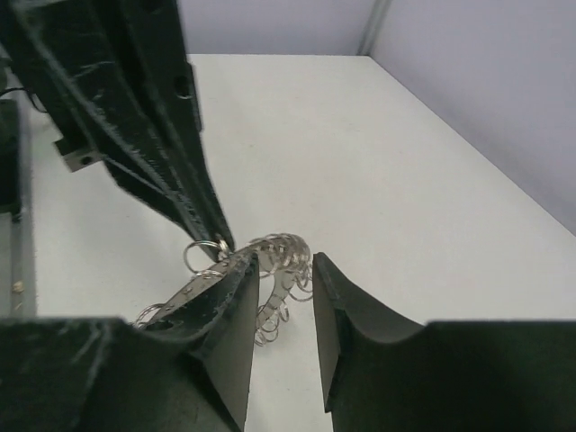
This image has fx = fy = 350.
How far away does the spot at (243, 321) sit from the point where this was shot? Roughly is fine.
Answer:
10 cm
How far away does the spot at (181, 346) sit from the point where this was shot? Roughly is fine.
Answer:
4 cm
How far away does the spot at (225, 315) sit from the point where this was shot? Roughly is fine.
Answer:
8 cm
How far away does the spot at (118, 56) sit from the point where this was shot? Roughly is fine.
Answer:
13 cm
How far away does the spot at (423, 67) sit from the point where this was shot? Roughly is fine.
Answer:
74 cm
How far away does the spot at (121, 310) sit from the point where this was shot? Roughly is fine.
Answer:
31 cm
